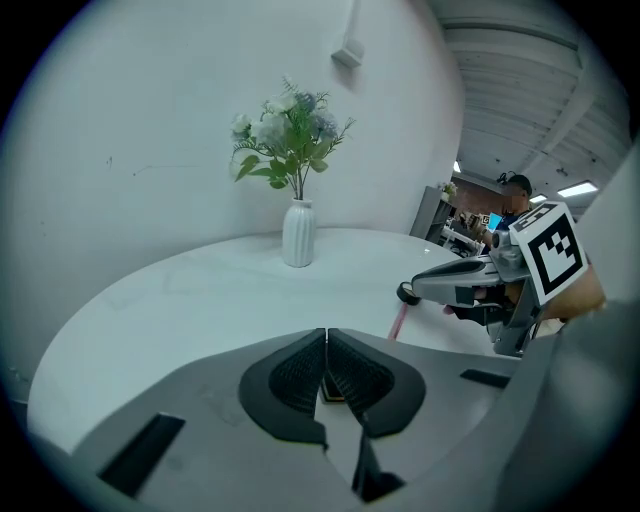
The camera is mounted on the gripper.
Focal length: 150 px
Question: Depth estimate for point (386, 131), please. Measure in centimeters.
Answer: Approximately 47.3 centimeters.

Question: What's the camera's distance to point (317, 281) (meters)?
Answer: It's roughly 0.266 meters from the lens.

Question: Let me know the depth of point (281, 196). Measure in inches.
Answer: About 14.8 inches from the camera.

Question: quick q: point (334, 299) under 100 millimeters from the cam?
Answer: nope

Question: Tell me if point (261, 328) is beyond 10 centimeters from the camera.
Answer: yep

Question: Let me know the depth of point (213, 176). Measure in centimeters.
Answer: The depth is 25.6 centimeters.

